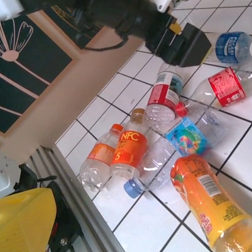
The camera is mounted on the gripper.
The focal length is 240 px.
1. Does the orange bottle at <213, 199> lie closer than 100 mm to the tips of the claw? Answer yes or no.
No
